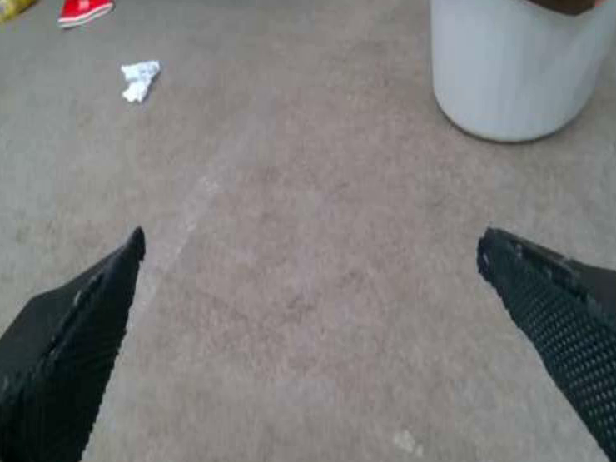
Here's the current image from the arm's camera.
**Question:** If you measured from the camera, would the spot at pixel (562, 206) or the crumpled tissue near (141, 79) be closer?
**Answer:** Of the crumpled tissue near (141, 79) and the spot at pixel (562, 206), the one nearer the lens is the spot at pixel (562, 206).

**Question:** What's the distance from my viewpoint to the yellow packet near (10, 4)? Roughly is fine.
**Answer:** The z-distance from the camera to the yellow packet near (10, 4) is 52 inches.

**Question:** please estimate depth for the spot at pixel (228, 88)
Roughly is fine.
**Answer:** From the lens, the spot at pixel (228, 88) is about 32 inches away.

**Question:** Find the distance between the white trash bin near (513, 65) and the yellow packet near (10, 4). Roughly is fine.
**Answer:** Going straight from the white trash bin near (513, 65) to the yellow packet near (10, 4) covers 62 inches.

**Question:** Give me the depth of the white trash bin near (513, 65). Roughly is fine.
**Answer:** The white trash bin near (513, 65) appears at a camera distance of 19 inches.

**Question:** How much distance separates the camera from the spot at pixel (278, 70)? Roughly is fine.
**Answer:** The distance between the camera and the spot at pixel (278, 70) comes out to 32 inches.

